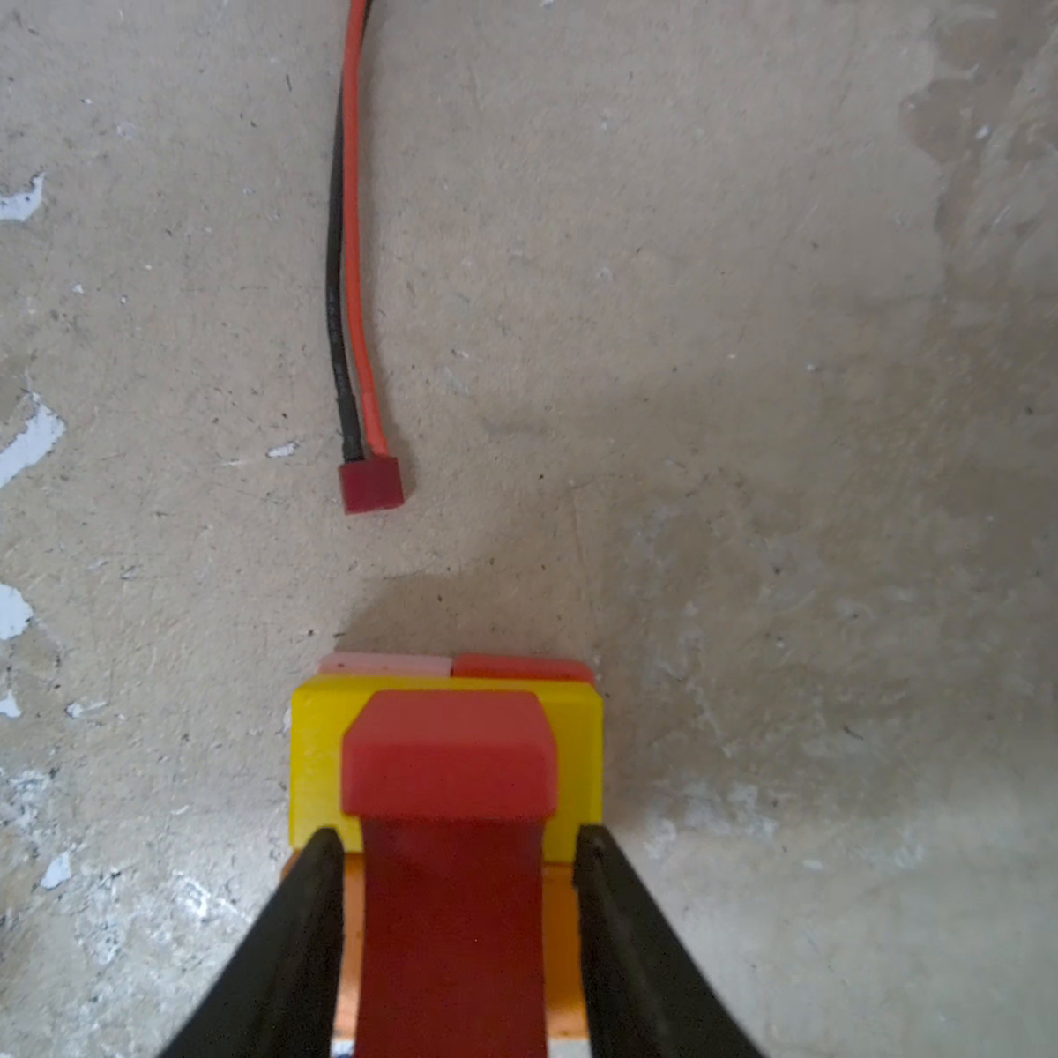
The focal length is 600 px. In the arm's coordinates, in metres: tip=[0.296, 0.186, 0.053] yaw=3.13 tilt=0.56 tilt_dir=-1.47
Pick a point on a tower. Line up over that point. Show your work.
Tower: at (577, 752)
Spot straight below the gripper: (462, 775)
Gap right in the image ≈ 0.023 m
Gap up in the image ≈ 0.012 m
Image right, in the arm's axes = (cos(yaw), sin(yaw)) = (cos(3.13), sin(3.13)) = (-1.000, 0.012)
Image up, in the arm's axes = (-sin(yaw), cos(yaw)) = (-0.012, -1.000)
Move = gap right · image right + gap up · image up = 0.023 · (-1.000, 0.012) + 0.012 · (-0.012, -1.000) = (-0.023, -0.012) m
New position = tip + move = (0.296, 0.186) + (-0.023, -0.012) = (0.273, 0.174) m
Distance to move = √((-0.023)² + (-0.012)²) = 0.026 m
Already lined up (within 0.02 m)? 0.026 ≥ 0.02, so no
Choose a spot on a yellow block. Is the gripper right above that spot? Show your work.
Yellow block: at (316, 761)
Spot straight below the gripper: (462, 775)
Gap right in the image ≈ -0.025 m
Gap up in the image ≈ 0.011 m
Image right, in the arm's axes = (cos(yaw), sin(yaw)) = (cos(3.13), sin(3.13)) = (-1.000, 0.012)
Image up, in the arm's axes = (-sin(yaw), cos(yaw)) = (-0.012, -1.000)
Move = gap right · image right + gap up · image up = -0.025 · (-1.000, 0.012) + 0.011 · (-0.012, -1.000) = (0.025, -0.011) m
New position = tip + move = (0.296, 0.186) + (0.025, -0.011) = (0.321, 0.175) m
Distance to move = √(0.025² + (-0.011)²) = 0.027 m
Lined up (within 0.02 m)? 0.027 ≥ 0.02, so no
